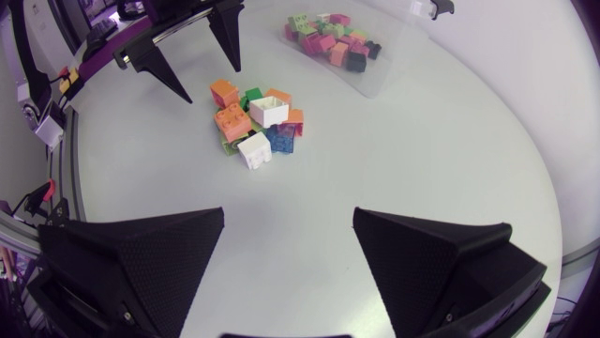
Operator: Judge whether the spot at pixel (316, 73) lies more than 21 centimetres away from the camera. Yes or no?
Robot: yes
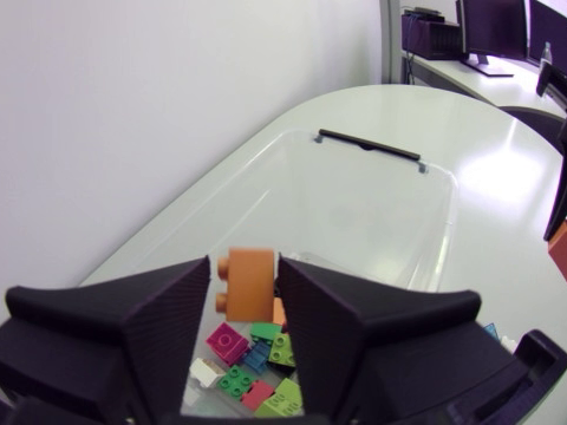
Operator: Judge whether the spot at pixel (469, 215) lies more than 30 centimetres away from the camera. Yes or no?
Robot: yes
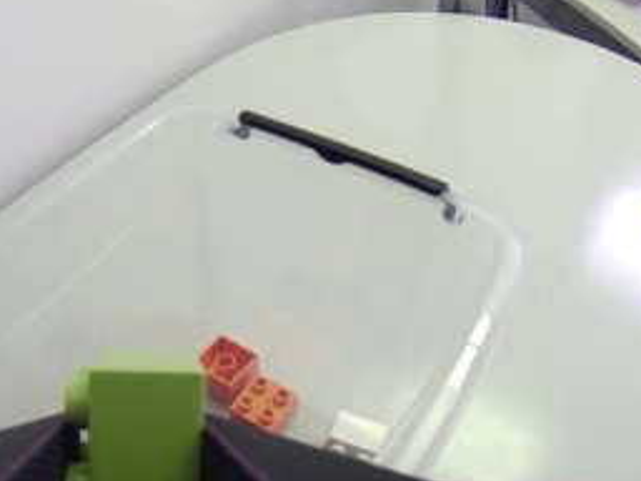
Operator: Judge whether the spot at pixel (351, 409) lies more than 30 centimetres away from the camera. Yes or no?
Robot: yes
